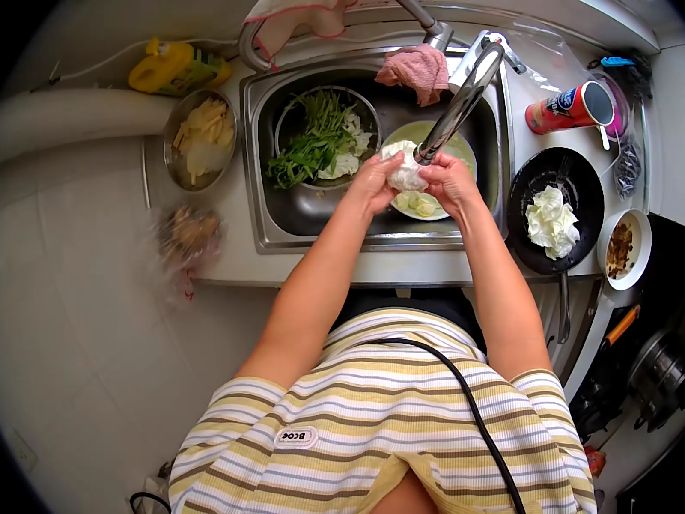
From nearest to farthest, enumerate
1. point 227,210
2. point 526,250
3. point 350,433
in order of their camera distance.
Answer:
point 350,433
point 526,250
point 227,210

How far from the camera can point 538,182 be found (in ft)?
1.340

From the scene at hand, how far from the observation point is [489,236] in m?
0.335

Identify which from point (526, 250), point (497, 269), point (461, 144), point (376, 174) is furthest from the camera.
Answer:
point (461, 144)

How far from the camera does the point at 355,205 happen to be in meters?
0.402

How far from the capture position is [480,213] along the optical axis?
34.3cm

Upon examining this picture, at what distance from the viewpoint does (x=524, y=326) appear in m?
0.270

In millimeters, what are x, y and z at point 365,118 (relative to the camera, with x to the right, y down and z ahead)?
(53, -349, 597)

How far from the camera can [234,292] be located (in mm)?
923

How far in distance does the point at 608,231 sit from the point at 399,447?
0.585 metres

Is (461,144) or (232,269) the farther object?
(232,269)

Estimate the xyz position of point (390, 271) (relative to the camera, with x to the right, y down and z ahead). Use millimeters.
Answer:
(99, 30, 537)

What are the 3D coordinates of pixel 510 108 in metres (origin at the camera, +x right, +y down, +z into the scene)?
(0.327, -0.302, 0.380)

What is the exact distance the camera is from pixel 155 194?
0.606 m

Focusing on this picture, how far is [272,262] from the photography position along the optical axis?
63.2 cm

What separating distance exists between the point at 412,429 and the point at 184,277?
58.8 cm

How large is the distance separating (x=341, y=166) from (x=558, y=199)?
0.493 meters

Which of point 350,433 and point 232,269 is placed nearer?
point 350,433

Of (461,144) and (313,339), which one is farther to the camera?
(461,144)

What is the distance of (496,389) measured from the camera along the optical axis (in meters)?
0.180

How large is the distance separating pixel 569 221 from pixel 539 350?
32.0 centimetres

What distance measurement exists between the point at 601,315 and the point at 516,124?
1.915 ft

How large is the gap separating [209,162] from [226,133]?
84mm
